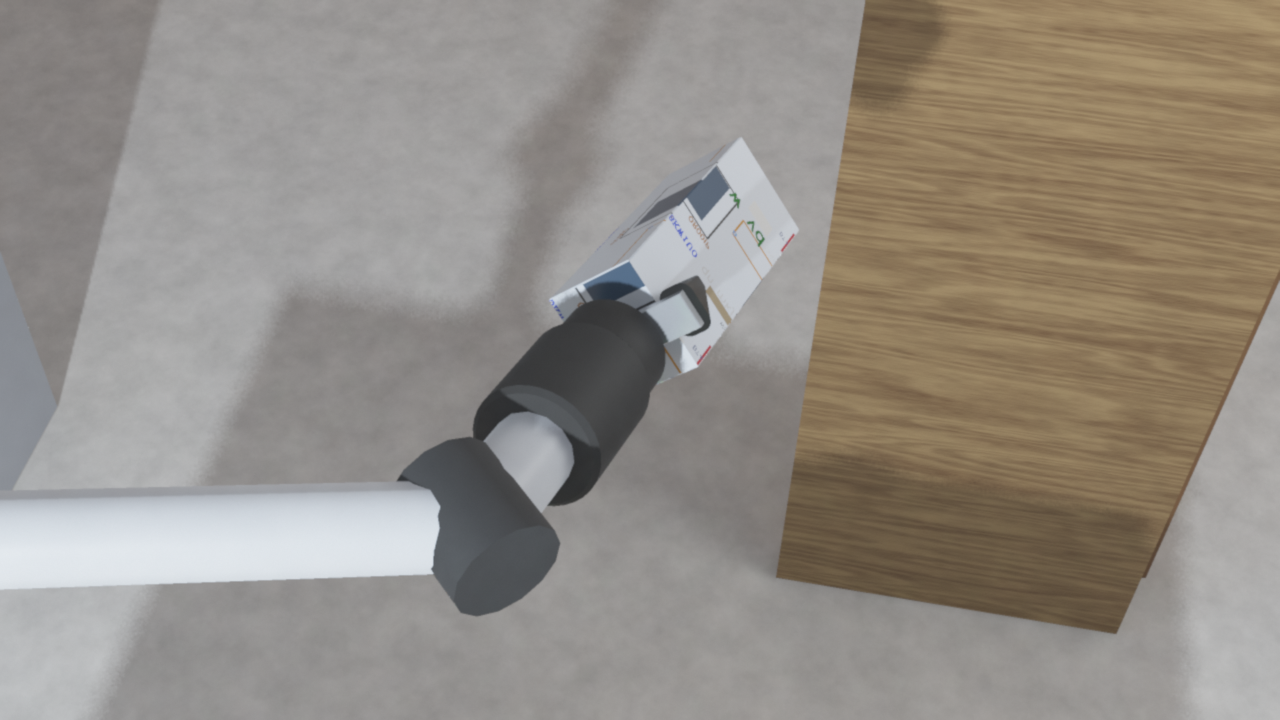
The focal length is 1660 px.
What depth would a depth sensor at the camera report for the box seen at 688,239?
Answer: 0.97 metres
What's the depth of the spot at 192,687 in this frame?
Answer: 2.19 metres
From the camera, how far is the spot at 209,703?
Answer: 2.17 metres
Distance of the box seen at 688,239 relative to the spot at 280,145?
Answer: 2.07 metres
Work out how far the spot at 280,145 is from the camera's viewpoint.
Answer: 2.90 metres
